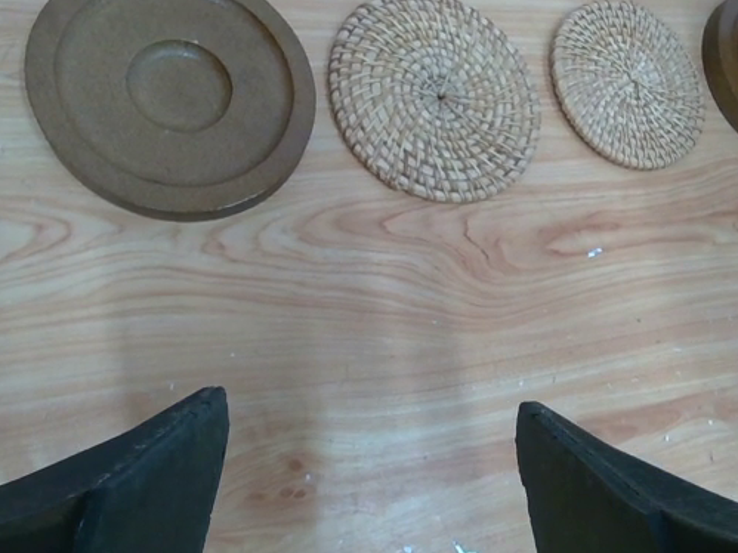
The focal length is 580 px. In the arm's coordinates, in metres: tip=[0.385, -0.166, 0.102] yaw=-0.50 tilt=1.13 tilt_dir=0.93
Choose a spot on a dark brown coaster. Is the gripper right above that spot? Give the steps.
Dark brown coaster: pixel (172, 86)
Going straight down, the gripper lands at: (309, 430)
Error right in the picture ≈ -0.065 m
Error up in the picture ≈ 0.134 m
Picture right, in the arm's axes = (cos(yaw), sin(yaw)) = (cos(-0.50), sin(-0.50)) = (0.878, -0.479)
Picture up, in the arm's axes = (-sin(yaw), cos(yaw)) = (0.479, 0.878)
Move = error right × picture right + error up × picture up = -0.065 × (0.878, -0.479) + 0.134 × (0.479, 0.878) = (0.007, 0.149) m
Goal = tip + move = (0.385, -0.166) + (0.007, 0.149) = (0.392, -0.017) m
Distance to move = √(0.007² + 0.149²) = 0.149 m
Lined up (within 0.02 m)? 0.149 ≥ 0.02, so no
